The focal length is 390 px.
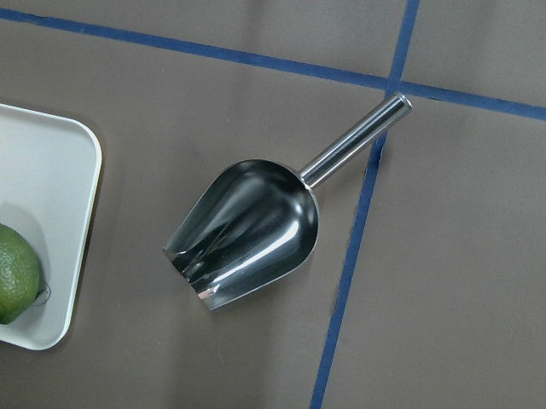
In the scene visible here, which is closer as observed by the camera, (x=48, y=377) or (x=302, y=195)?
(x=302, y=195)

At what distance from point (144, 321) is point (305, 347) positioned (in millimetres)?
154

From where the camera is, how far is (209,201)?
1.070 feet

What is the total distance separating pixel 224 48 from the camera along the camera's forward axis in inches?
13.89

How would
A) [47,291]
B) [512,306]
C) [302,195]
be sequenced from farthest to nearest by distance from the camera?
[47,291] > [512,306] > [302,195]

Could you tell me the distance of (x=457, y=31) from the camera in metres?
0.33

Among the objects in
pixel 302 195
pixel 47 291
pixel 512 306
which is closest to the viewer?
pixel 302 195

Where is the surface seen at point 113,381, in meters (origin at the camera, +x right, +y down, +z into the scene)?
(-0.156, 0.173, 0.382)

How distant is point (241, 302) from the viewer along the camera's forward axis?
36.2cm

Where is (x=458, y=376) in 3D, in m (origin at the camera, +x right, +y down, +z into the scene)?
(0.159, 0.150, 0.340)

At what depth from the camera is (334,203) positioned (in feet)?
1.14

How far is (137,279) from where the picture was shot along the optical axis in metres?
0.37

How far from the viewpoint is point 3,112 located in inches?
14.93

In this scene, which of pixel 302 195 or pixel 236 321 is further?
pixel 236 321

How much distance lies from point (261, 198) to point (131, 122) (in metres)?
0.15

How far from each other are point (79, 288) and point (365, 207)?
0.28 meters

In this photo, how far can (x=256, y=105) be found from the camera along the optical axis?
13.84 inches

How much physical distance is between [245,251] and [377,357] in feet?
0.49

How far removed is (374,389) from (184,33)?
0.36 m

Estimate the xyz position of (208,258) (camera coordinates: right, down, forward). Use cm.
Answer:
(-5.6, 4.8, 34.0)

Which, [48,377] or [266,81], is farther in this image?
[48,377]

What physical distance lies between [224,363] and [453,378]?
0.665 ft

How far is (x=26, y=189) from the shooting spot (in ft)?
1.25
